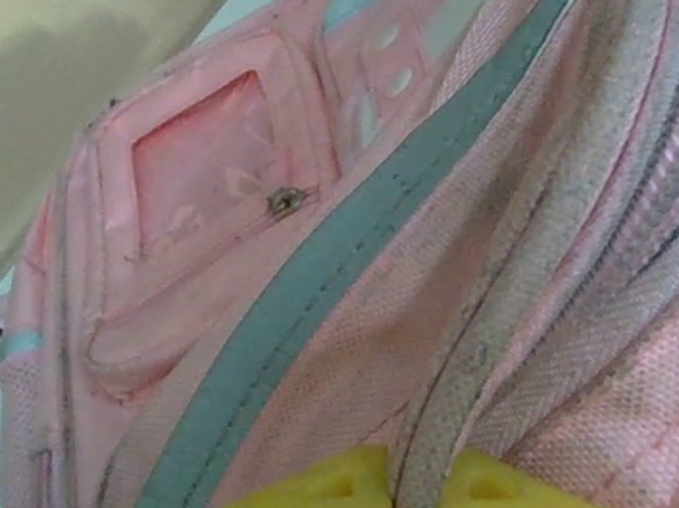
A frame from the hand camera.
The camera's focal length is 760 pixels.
Question: I want to know how far the point at (416, 206) is from the camera. Reply in plain English.
Answer: Around 10.7 cm.

Question: From where this photo was taken, how far away is the point at (406, 304)? Reply in plain English.
Answer: I'd say 10.3 cm.

Question: Determine whether the point at (141, 187) is positioned at a distance of less than 60 cm from the camera.
Answer: yes

